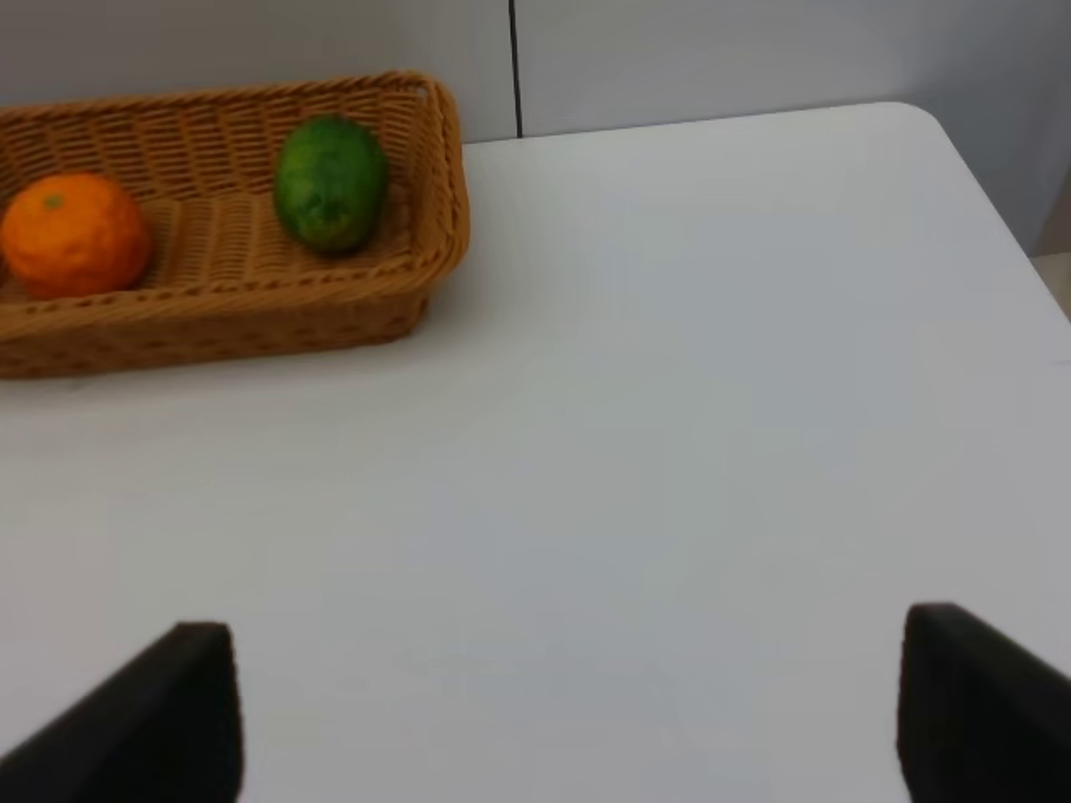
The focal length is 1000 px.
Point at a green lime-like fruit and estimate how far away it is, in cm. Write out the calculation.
Location: (330, 183)
Edges: (332, 116), (332, 256)
Size in pixels = 256 - 116 = 140 px
Real size ≈ 6.9 cm
Depth = focal length × real size / size in pixels = 1000 × 6.9 / 140 = 49.3 cm
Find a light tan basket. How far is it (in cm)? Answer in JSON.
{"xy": [220, 327], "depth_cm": 47.3}
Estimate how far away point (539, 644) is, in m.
0.385
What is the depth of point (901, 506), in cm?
41.6
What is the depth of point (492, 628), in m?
0.391
